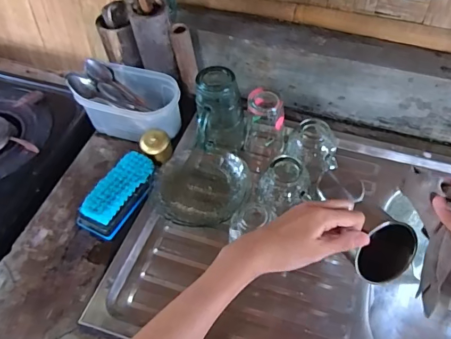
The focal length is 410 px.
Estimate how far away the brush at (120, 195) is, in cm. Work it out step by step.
Edges: (147, 156), (88, 231)
Actual size parallel to the image plane ~ 14.0 cm
Size in pixels = sqrt((147 - 88)**2 + (231 - 156)**2) = 95 px
Distance from the camera = focal length * actual size / size in pixels = 410 * 14.0 / 95 = 60.4 cm
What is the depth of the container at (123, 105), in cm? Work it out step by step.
Edges: (66, 82), (179, 104)
Actual size parallel to the image plane ~ 19.1 cm
Size in pixels = sqrt((179 - 66)**2 + (104 - 82)**2) = 115 px
Distance from the camera = focal length * actual size / size in pixels = 410 * 19.1 / 115 = 68.1 cm
